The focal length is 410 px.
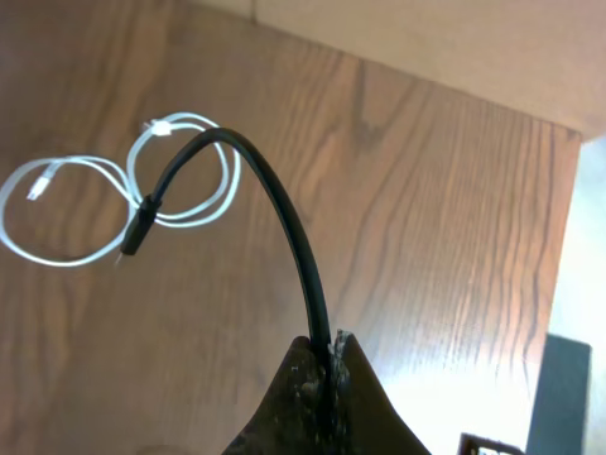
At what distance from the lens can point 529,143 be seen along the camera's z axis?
45.1 cm

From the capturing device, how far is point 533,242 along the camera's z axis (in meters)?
0.435

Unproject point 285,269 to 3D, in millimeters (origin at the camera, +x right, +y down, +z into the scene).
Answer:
(-16, 41, 404)

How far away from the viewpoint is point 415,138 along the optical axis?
0.438m

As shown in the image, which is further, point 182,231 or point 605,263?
point 605,263

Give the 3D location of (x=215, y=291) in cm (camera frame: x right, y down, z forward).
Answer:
(-8.3, 6.1, 39.4)

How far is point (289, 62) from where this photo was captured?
433 millimetres

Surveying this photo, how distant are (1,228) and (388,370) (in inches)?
15.25

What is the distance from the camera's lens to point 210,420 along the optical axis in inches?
14.88

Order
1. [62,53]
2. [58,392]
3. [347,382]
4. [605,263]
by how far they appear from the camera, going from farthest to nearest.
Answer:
[605,263], [62,53], [58,392], [347,382]

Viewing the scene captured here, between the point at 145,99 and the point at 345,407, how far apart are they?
1.362 feet

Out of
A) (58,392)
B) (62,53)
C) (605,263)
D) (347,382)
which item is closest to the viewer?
(347,382)

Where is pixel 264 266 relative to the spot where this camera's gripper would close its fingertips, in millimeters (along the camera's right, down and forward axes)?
(-40, 3, 307)

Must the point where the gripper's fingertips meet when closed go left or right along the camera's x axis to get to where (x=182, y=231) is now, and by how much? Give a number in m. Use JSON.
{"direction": "left", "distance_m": 0.118}

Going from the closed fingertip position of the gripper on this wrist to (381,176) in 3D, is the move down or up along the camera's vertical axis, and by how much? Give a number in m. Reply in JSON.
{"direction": "up", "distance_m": 0.088}

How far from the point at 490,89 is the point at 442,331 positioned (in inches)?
10.40

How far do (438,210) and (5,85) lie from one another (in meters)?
0.447

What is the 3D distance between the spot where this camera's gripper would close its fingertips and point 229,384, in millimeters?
318

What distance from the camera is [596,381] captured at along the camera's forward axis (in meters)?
1.143

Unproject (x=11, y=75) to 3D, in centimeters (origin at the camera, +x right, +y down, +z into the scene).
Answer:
(-28.2, -14.8, 40.1)

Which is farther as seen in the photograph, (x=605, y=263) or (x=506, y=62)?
(x=605, y=263)

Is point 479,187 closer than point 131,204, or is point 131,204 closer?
point 131,204

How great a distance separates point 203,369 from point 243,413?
55 millimetres

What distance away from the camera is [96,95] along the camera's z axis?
0.407 metres

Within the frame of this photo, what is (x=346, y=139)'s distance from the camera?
42.9 centimetres

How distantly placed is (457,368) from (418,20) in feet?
1.112

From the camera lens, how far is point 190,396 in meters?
0.379
